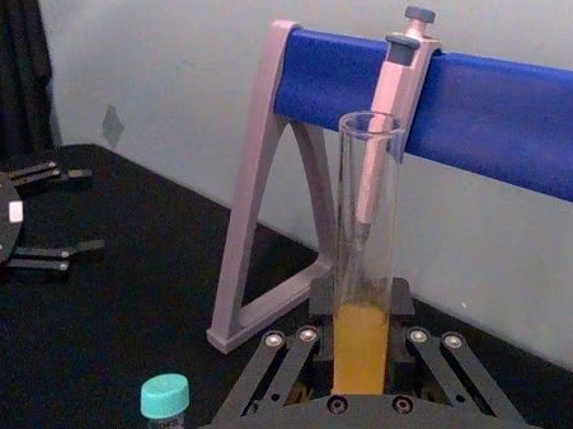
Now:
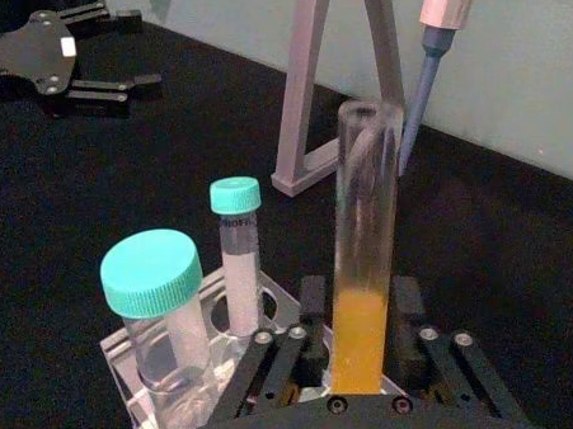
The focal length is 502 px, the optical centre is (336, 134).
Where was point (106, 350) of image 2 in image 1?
out of view
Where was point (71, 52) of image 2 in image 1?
[18, 217]
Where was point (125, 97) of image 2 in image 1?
[66, 265]
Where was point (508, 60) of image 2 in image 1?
[432, 221]
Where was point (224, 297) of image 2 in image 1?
out of view
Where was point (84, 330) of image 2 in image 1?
out of view
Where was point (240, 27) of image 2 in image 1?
[189, 161]
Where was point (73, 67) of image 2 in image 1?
[17, 234]
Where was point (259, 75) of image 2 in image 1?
[204, 211]
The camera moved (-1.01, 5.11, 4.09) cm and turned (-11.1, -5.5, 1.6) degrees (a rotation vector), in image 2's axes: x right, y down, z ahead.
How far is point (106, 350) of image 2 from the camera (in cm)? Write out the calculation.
In image 1: out of view, so can't triangulate
Depth by eye ≈ 20.5 cm
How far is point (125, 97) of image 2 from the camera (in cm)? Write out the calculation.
In image 1: (66, 265)
Lens distortion: small
Corrected for the turn = (66, 265) rotated by (11.1, 5.5, -1.6) degrees = (135, 168)
Parallax in y = 168 − 97 = 71 px
Pixels from centre = 168 − 134 = 34 px
Depth = (focal length × move down − pixels from centre × move ahead) ÷ parallax = (502 × 5.11 − 34 × 4.09) ÷ 71 = (2565.22 − 139.06) ÷ 71 = 2426.16 ÷ 71 = 34.2 cm
